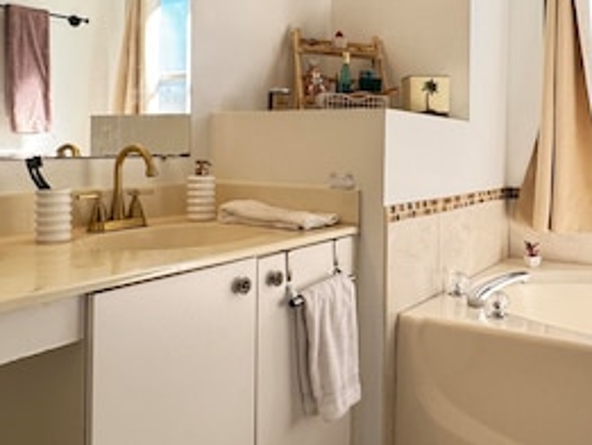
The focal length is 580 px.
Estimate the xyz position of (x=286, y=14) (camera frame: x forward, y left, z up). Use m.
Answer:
(2.24, 0.03, 0.82)

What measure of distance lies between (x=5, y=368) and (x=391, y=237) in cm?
97

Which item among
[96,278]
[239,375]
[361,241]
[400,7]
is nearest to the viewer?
[96,278]

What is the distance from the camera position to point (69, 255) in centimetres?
142

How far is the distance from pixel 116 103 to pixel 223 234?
0.51 meters

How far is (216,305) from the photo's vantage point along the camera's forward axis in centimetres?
136

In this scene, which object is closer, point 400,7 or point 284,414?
point 284,414

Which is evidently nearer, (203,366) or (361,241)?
(203,366)

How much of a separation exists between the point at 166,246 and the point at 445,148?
96 cm

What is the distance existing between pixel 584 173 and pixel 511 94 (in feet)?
1.65

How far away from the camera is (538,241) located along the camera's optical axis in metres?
2.46

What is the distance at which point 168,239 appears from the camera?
1.79 meters

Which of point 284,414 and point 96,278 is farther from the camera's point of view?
point 284,414

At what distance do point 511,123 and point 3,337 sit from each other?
2099mm

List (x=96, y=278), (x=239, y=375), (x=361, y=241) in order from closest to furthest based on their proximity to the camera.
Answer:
(x=96, y=278) < (x=239, y=375) < (x=361, y=241)

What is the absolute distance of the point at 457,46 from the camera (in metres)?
2.08

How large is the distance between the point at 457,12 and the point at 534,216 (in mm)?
904

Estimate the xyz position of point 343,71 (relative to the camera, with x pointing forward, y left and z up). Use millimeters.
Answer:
(2210, -195, 592)

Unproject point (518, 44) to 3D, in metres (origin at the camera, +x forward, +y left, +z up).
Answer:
(2.40, -1.01, 0.80)

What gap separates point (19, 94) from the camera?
162cm

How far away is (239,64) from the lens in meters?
2.09

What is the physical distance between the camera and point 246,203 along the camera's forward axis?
1.84 meters

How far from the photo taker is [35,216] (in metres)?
1.64
